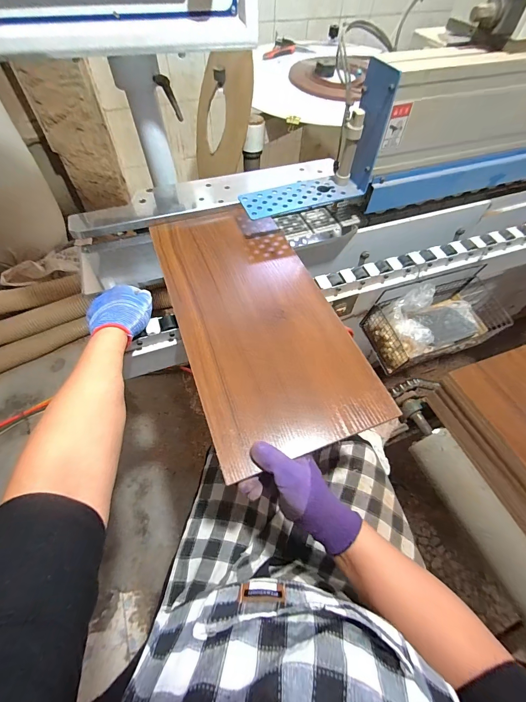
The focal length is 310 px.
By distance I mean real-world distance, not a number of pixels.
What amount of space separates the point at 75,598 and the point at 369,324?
2.052 ft

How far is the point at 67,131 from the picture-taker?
60.67 inches

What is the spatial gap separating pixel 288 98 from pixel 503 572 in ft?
5.277

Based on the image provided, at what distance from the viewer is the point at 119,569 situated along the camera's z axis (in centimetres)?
107.2

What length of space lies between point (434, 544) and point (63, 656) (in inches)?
52.00

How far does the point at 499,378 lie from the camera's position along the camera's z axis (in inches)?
23.63

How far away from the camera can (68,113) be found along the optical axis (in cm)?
147.7

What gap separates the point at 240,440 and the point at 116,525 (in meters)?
1.061

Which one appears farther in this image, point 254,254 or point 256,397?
point 254,254

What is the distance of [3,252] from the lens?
4.821 feet

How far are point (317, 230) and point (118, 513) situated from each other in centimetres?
118.6

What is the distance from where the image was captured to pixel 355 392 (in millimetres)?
403

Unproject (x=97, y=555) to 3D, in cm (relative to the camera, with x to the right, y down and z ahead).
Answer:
(-15.1, 18.6, 27.9)

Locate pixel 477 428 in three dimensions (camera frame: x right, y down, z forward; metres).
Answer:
(0.405, 0.146, 0.576)

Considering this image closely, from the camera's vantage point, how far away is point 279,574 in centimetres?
45.4

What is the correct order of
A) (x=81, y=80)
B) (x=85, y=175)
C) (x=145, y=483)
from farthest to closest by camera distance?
(x=85, y=175) > (x=81, y=80) > (x=145, y=483)

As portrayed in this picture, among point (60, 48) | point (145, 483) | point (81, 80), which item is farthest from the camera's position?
point (81, 80)

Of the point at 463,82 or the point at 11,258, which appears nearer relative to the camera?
the point at 463,82

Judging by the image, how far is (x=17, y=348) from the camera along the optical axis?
5.014 ft

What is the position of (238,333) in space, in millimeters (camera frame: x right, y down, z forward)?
(-37, -26, 460)

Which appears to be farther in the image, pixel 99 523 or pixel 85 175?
pixel 85 175

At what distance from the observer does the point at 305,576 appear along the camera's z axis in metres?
0.441

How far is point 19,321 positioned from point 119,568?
4.065ft
